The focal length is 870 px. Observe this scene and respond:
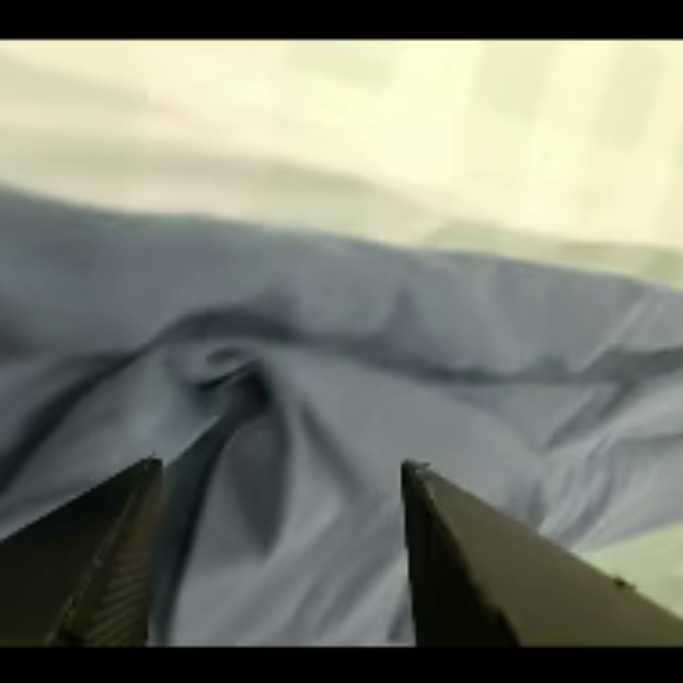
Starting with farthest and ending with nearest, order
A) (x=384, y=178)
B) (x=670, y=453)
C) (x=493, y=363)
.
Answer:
(x=670, y=453), (x=493, y=363), (x=384, y=178)

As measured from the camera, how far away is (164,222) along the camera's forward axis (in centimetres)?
21.6

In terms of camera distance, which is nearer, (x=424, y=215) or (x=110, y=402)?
(x=110, y=402)

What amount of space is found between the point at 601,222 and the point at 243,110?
19.5cm

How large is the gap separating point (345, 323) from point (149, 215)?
0.278ft

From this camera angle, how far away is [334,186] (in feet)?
0.828

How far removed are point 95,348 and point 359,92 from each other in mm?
102

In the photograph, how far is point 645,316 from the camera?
41.7cm

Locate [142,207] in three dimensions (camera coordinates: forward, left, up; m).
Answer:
(0.211, 0.049, 0.033)

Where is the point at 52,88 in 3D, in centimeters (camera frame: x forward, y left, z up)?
(18.3, 6.2, 5.4)

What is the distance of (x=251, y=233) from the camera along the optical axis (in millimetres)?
237

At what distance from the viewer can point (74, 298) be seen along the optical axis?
0.205 metres

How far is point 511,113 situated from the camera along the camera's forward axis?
296mm

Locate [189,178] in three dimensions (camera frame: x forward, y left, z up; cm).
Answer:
(21.7, 3.8, 4.1)

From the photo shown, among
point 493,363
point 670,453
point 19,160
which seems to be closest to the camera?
point 19,160

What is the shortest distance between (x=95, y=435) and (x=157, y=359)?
2.5 centimetres

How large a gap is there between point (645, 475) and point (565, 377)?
0.125m

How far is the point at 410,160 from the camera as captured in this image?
0.886ft

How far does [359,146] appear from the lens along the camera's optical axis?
0.253m

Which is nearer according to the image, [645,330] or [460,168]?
[460,168]

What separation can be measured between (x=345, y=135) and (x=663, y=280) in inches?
9.22

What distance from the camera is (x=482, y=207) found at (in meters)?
0.305

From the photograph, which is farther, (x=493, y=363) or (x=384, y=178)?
(x=493, y=363)
